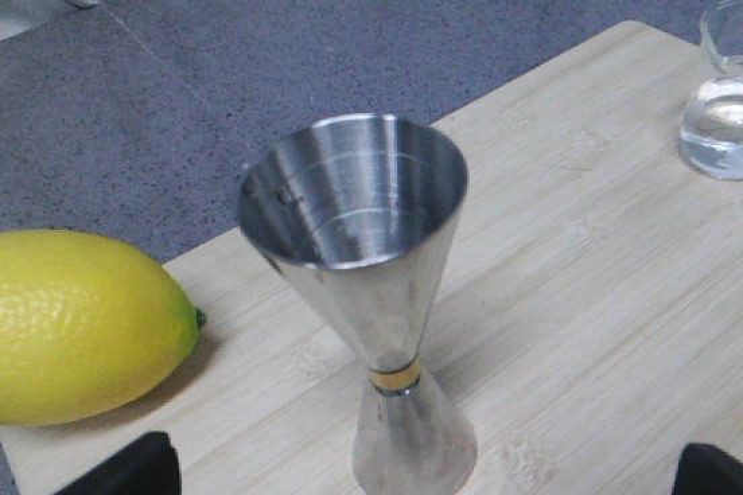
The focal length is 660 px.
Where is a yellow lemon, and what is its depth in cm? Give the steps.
Position in the image: (82, 324)
Edge pixels: (102, 236), (102, 412)
Apparent span = 412 - 236 = 176 px
Actual span ≈ 5.8 cm
Distance = focal length · actual span / apparent span = 660 · 5.8 / 176 = 21.8 cm
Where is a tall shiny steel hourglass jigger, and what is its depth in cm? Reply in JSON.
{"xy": [373, 301], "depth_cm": 13.3}
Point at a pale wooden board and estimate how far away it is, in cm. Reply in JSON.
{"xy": [606, 351], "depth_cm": 23.9}
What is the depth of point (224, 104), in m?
0.406
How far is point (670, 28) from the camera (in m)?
0.416
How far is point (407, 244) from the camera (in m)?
0.155
